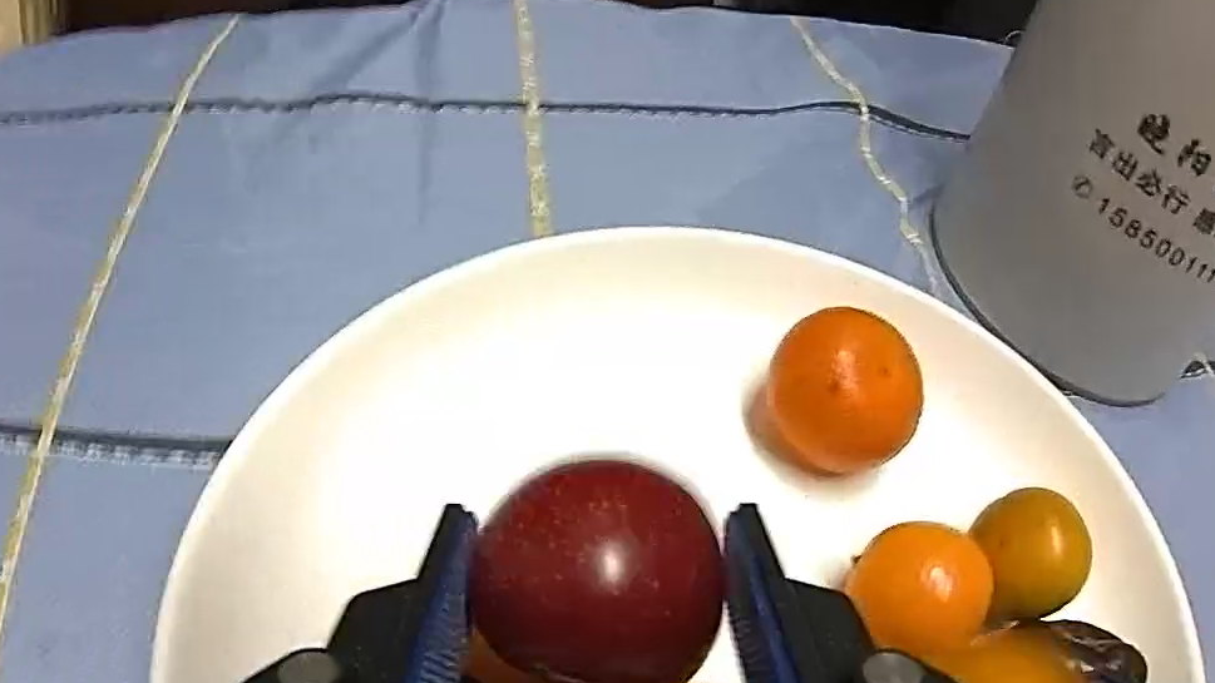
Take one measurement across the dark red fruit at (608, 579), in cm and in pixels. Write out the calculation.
True span: about 3.6 cm
Opposite edges: (471, 575), (725, 583)
Span in the image = sqrt((725 - 471)^2 + (583 - 575)^2) = 254 px
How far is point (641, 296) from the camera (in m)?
0.224
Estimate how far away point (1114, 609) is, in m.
0.177
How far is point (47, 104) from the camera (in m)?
0.287
